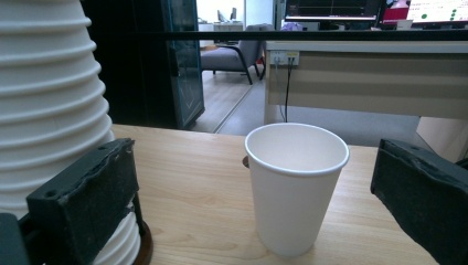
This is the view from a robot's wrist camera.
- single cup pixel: (295, 188)
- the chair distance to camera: 3.2m.
